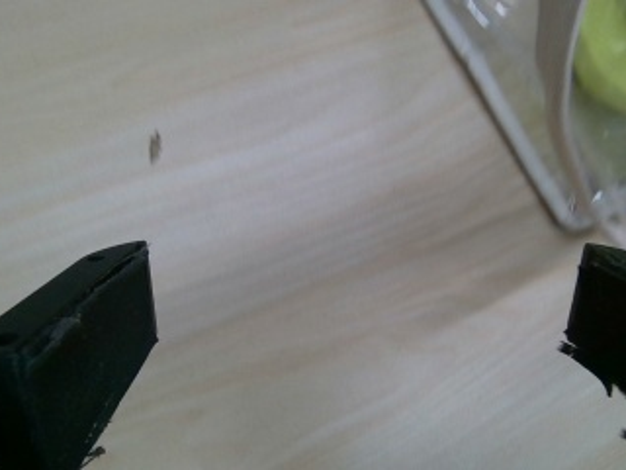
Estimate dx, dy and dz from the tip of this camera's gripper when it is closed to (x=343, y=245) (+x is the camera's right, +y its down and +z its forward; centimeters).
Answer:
(0.2, -0.1, 9.4)

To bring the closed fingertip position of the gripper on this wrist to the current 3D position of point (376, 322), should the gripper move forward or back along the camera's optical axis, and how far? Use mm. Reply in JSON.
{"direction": "forward", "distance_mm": 87}

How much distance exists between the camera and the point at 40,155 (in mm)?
201

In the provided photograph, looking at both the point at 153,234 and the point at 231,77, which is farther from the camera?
the point at 231,77

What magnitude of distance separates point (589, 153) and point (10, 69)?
0.985 ft

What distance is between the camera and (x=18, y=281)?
0.615ft

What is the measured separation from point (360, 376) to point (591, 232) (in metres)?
0.15

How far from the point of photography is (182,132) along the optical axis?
8.29 inches

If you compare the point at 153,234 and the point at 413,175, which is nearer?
the point at 153,234

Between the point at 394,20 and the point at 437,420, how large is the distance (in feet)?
0.69

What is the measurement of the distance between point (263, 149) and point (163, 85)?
61 mm

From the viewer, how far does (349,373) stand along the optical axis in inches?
7.60

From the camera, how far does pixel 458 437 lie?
192 mm

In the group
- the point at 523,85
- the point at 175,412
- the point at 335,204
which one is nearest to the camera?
the point at 175,412

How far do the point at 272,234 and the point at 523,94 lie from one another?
0.16 metres

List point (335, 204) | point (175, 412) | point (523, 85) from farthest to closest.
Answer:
point (523, 85) → point (335, 204) → point (175, 412)

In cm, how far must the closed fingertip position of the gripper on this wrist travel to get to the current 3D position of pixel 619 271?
5.6

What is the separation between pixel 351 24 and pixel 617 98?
143mm

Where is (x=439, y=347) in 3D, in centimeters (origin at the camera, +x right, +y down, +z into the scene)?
(6.0, 5.4, 20.0)

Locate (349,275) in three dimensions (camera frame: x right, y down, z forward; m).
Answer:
(0.017, 0.019, 0.203)

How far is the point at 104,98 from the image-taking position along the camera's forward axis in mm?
210

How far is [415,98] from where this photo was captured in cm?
22.9

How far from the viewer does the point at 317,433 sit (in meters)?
0.19

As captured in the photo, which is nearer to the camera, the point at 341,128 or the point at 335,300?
the point at 335,300

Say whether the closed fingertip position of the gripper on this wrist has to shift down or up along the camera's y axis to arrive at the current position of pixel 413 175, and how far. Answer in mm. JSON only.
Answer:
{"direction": "up", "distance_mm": 37}

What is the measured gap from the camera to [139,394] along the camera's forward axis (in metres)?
0.18

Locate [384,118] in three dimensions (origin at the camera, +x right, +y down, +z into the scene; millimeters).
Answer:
(38, -62, 224)
